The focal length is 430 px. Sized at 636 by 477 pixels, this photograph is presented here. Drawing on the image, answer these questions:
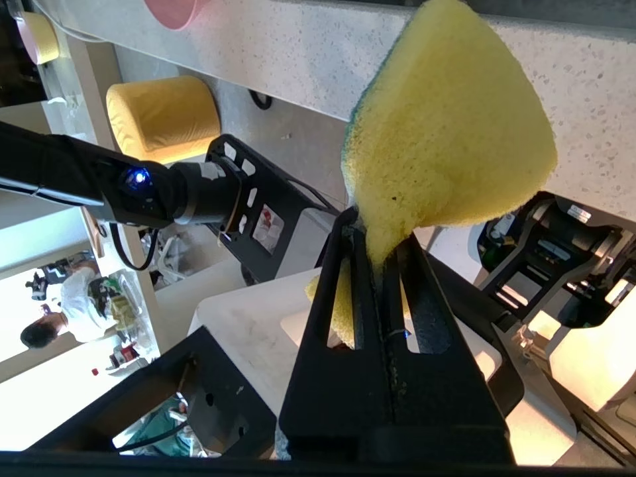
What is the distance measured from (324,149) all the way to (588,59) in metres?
1.593

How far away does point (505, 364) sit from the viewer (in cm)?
40.6

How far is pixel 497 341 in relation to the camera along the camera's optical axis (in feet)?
1.400

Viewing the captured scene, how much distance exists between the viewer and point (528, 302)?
87.7cm

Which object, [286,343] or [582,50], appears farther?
[286,343]

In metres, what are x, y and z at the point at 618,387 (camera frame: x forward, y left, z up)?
(0.939, -0.679, -0.338)

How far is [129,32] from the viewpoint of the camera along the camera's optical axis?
729 millimetres

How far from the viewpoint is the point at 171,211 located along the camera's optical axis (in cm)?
54.9

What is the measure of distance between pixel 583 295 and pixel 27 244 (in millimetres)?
3676

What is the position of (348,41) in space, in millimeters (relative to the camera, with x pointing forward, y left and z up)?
(376, -26, 173)

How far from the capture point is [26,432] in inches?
126.12

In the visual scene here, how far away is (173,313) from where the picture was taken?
5.467ft

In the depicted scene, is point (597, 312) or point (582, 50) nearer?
point (582, 50)

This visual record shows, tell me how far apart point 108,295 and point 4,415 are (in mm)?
2354

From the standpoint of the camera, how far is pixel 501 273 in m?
0.954

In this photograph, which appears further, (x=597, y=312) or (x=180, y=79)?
(x=180, y=79)

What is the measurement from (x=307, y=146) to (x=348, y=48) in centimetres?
150.1
